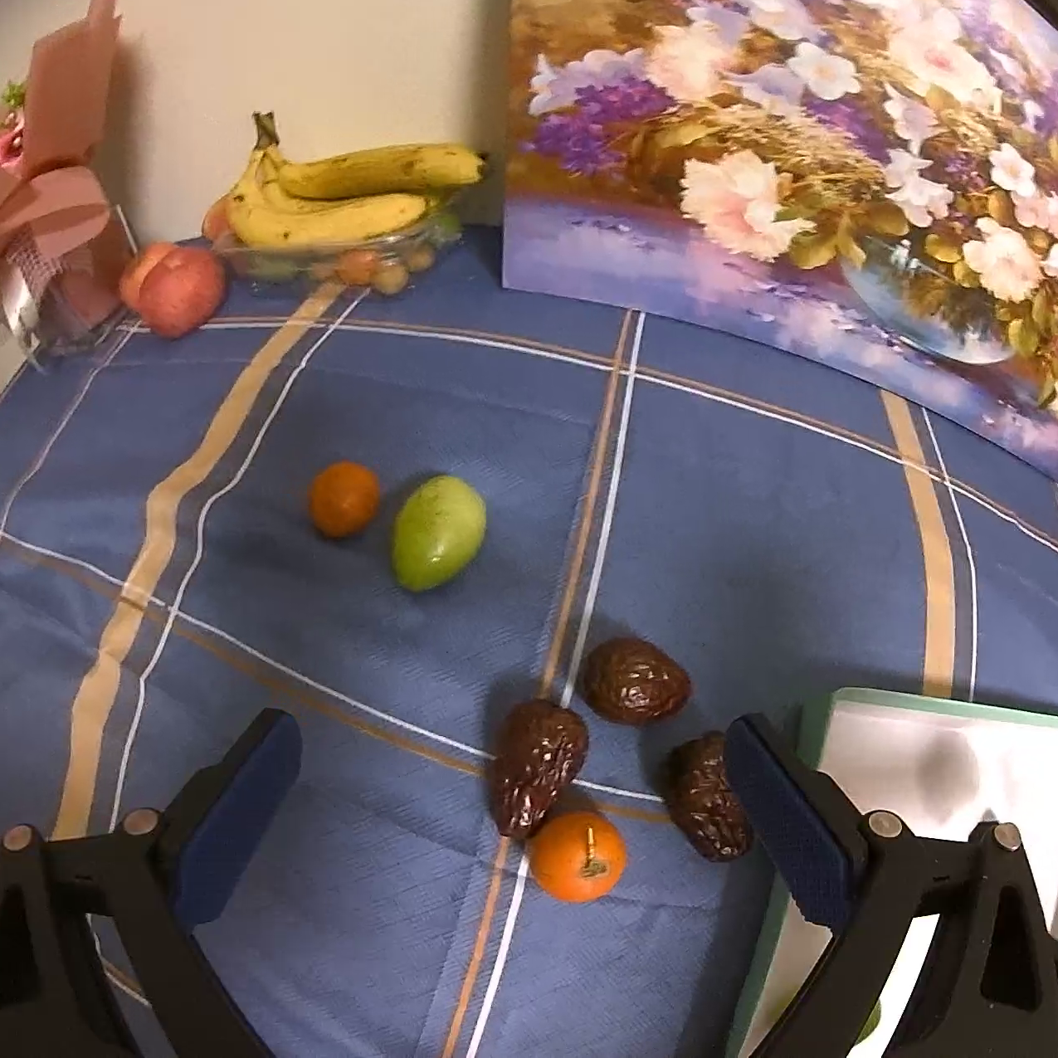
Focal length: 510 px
[request] How far is the orange at (575, 853) from me, looking through this camera? I need it in cm.
[reply] 15.3 cm
[request] Give me the depth of the green fruit at (441, 520). I need it in cm.
[reply] 20.8 cm
[request] What would you say the width of the green fruit at (441, 520) is? I need it in cm.
[reply] 4.9 cm
